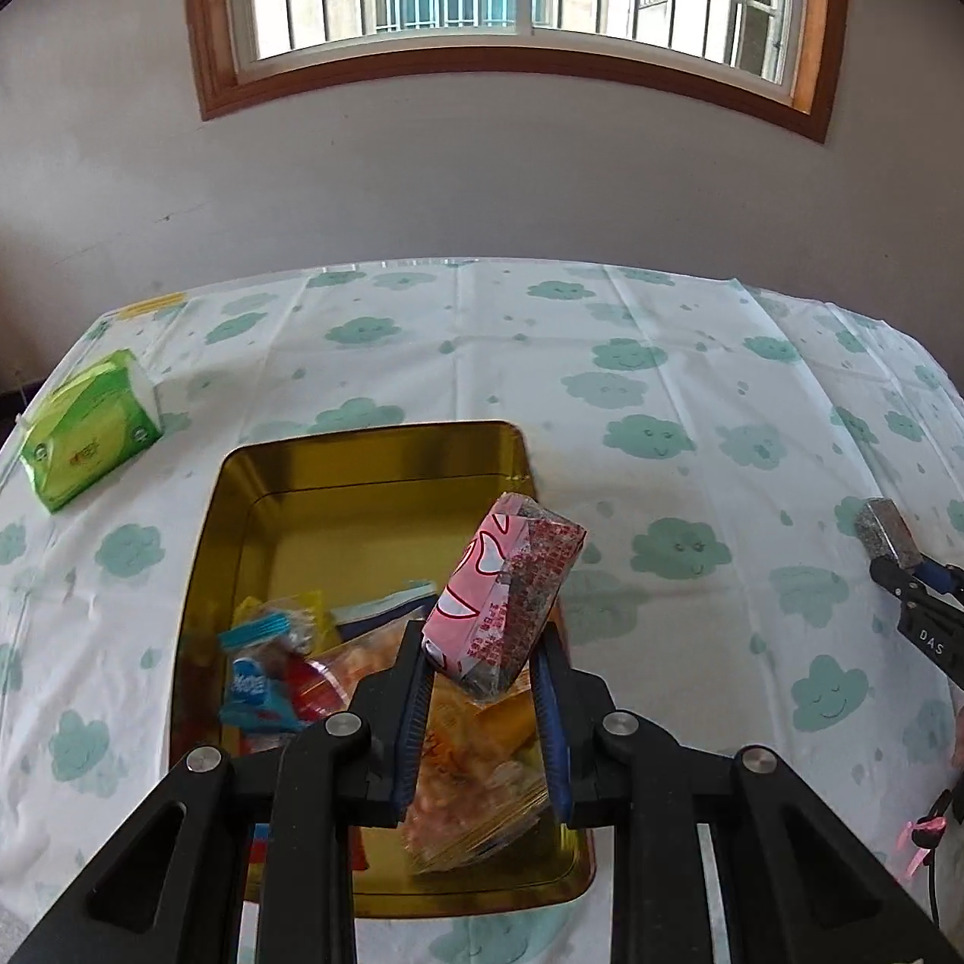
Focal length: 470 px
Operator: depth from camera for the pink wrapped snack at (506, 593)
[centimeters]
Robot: 10.7 centimeters
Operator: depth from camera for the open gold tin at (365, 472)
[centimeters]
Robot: 27.0 centimeters
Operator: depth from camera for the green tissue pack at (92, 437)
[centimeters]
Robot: 27.4 centimeters
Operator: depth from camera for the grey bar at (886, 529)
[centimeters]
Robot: 24.2 centimeters
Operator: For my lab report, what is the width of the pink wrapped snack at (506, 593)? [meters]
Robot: 0.025 meters
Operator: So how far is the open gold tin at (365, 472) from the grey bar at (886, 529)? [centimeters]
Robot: 35.9 centimeters
